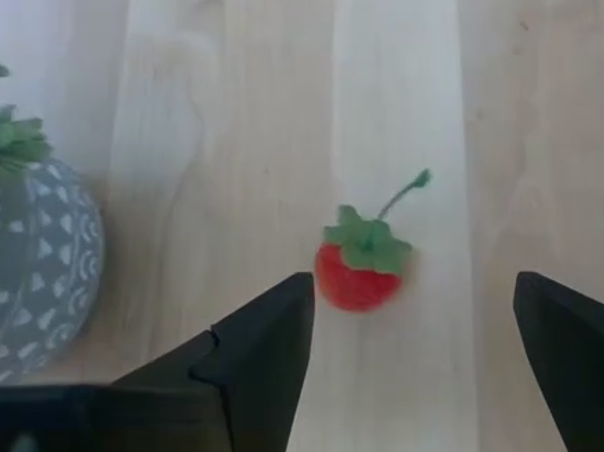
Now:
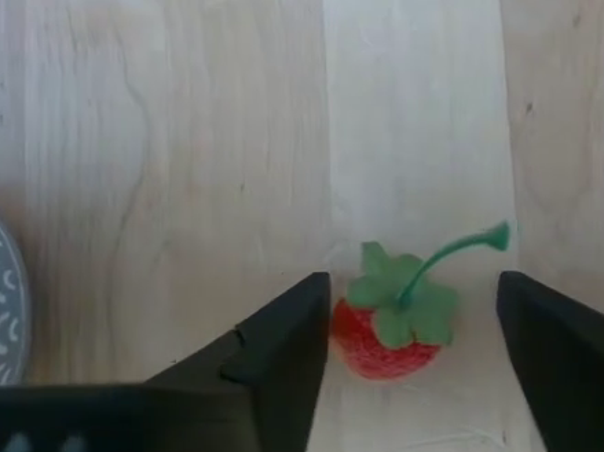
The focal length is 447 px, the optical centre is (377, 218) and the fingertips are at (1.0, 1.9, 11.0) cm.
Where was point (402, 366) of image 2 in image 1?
[368, 296]
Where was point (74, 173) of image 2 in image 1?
[145, 162]
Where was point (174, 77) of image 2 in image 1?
[222, 95]
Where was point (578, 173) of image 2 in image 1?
[515, 162]
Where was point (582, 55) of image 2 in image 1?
[519, 76]
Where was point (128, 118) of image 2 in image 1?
[187, 123]
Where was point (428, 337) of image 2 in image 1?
[384, 267]
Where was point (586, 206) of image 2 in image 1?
[521, 187]
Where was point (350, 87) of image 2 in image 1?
[346, 100]
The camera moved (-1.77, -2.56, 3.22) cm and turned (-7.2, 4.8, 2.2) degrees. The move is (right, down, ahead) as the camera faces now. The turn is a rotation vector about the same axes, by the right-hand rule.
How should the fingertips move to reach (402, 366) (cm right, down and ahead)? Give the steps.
Same point in image 1: (368, 296)
Lens distortion: small
Without the rotation = (368, 296) rotated by (7.2, -4.8, -2.2) degrees = (333, 240)
Disparity in y = 240 - 366 = -126 px
Pixels from centre = 240 - 218 = 22 px
Depth = (focal length * move down - pixels from centre * move ahead) / disparity = (447 * (-2.56) - 22 * 3.22) / (-126) = (-1144.32 - 70.84) / (-126) = -1215.16 / (-126) = 9.6 cm
Right of the camera = (x - centre x) * depth / focal length = (402 - 377) * 9.6 / 447 = 0.5 cm
Down from the camera = (y - centre y) * depth / focal length = (366 - 218) * 9.6 / 447 = 3.2 cm
Offset = (right, down, depth) - fingertips = (0.5, 3.2, 9.6) - (1.0, 1.9, 11.0) = (-0.5, 1.3, -1.4) cm
Between the fingers? yes
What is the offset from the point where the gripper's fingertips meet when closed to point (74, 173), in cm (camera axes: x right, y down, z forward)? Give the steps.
Same point in image 1: (145, 162)
Lens distortion: small
Without the rotation = (145, 162) rotated by (7.2, -4.8, -2.2) degrees = (86, 110)
Disparity in y = 110 - 173 = -63 px
Pixels from centre = 110 - 218 = -108 px
Depth = (focal length * move down - pixels from centre * move ahead) / disparity = (447 * (-2.56) - (-108) * 3.22) / (-63) = (-1144.32 - (-347.76)) / (-63) = -796.56 / (-63) = 12.6 cm
Right of the camera = (x - centre x) * depth / focal length = (74 - 377) * 12.6 / 447 = -8.5 cm
Down from the camera = (y - centre y) * depth / focal length = (173 - 218) * 12.6 / 447 = -1.3 cm
Offset = (right, down, depth) - fingertips = (-8.5, -1.3, 12.6) - (1.0, 1.9, 11.0) = (-9.5, -3.2, 1.6) cm
Between the fingers? no
